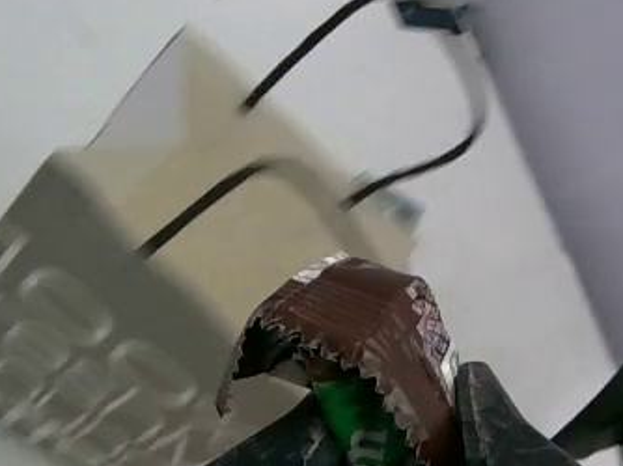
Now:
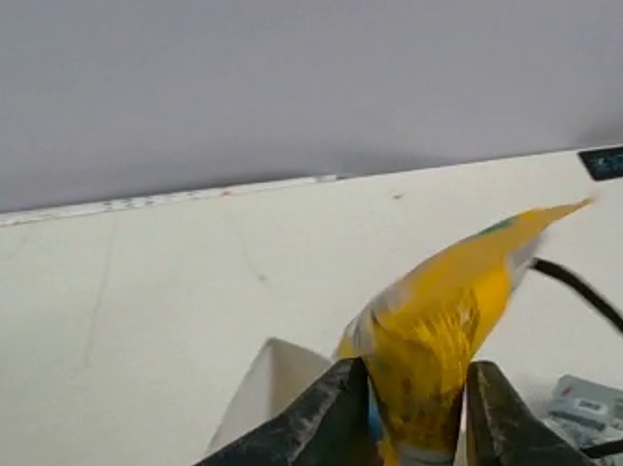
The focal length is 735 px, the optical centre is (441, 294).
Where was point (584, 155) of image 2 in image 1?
[398, 3]
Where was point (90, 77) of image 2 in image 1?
out of view
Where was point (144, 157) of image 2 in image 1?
out of view
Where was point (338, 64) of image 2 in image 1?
out of view
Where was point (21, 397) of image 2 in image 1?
out of view
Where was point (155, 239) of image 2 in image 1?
out of view
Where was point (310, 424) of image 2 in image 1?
on the gripper
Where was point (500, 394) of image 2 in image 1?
on the gripper
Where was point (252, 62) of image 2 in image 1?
out of view
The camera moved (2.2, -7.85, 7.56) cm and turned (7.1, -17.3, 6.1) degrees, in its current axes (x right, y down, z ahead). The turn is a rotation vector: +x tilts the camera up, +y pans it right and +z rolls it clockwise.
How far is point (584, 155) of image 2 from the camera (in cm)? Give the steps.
In image 1: (398, 3)
Lens distortion: small
With the camera's turn undone = (398, 3) rotated by (-7.1, 17.3, -6.1) degrees = (595, 93)
Parallax in y = 93 − 155 = -62 px
Pixels from centre = 93 − 294 = -201 px
Depth = (focal length × move down − pixels from centre × move ahead) / parallax = (735 × (-7.85) − (-201) × 7.56) / (-62) = (-5769.75 − (-1519.56)) / (-62) = -4250.19 / (-62) = 68.6 cm
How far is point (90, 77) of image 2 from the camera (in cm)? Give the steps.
In image 1: out of view, so can't triangulate
Depth ≈ 37.8 cm
